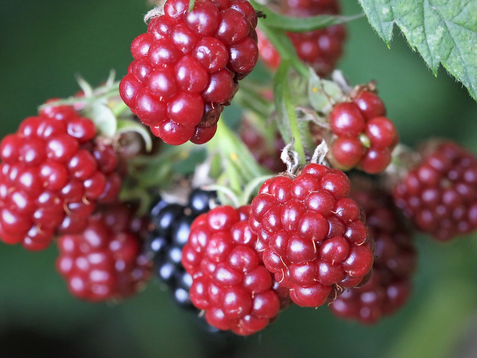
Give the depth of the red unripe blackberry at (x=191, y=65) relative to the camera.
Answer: about 4.3 inches
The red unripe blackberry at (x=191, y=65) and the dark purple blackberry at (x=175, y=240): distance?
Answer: about 1.4 inches
